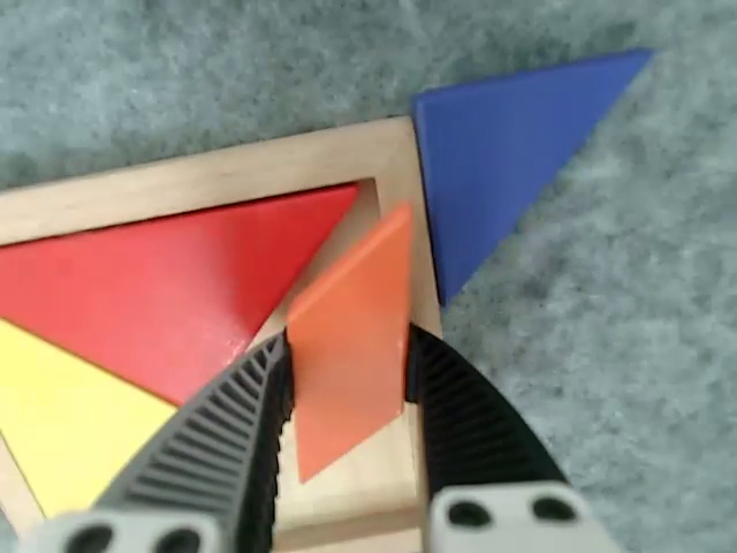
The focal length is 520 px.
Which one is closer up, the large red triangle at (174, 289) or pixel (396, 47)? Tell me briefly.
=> Pixel (396, 47), by the look of it.
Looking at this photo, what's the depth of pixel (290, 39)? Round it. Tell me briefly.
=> It's about 9cm away.
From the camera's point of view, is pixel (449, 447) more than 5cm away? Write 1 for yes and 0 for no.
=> 1
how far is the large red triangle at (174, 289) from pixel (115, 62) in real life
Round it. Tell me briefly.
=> They're about 5cm apart.
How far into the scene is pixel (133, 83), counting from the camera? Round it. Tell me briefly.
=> Approximately 9cm.
